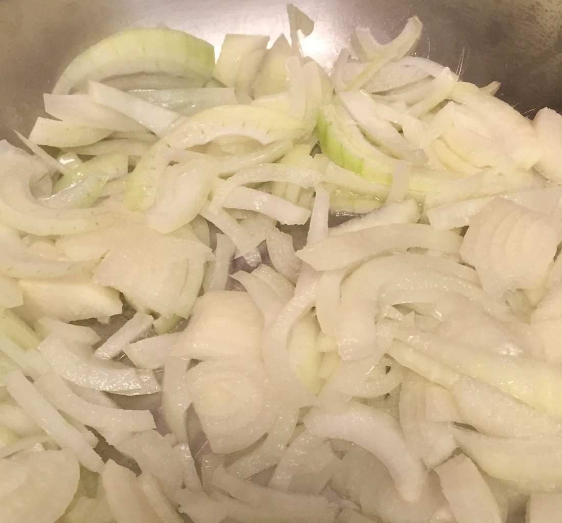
the sliced onion seen at (376, 245) measured length (inches):
2.0
the small onion piece seen at (374, 442) width (inches):
0.5
the curved onion strip seen at (202, 135) grasp width (inches):
0.4
